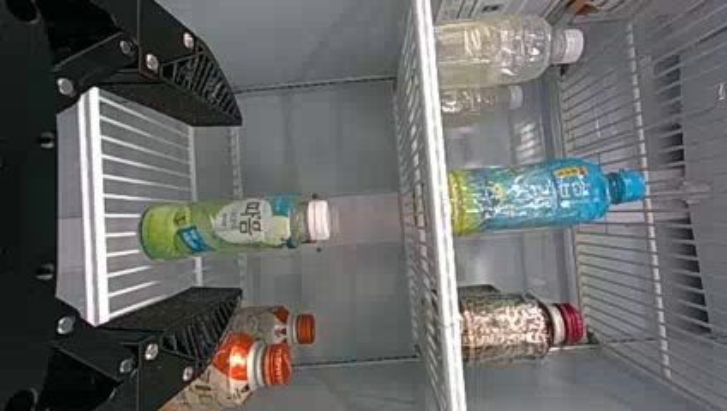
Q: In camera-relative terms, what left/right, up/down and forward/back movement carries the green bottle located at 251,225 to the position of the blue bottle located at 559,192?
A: Right 11.2 inches / up 1.2 inches / back 0.5 inches.
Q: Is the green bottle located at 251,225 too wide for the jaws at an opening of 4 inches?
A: Nope.
